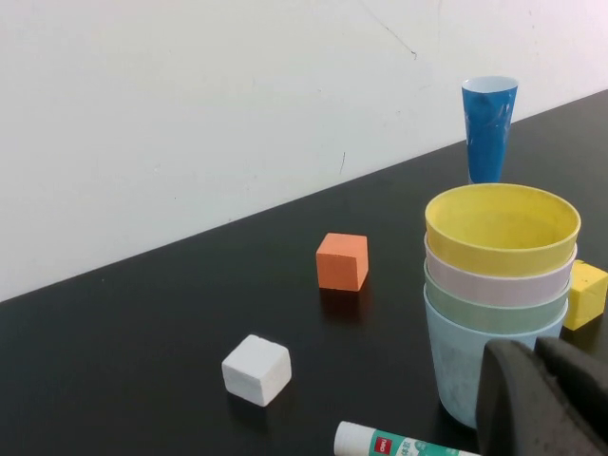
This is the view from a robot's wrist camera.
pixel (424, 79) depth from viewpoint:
73.2 centimeters
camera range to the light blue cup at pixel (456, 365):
33.7 centimeters
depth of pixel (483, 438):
11.2 centimeters
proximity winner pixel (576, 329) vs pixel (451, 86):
pixel (576, 329)
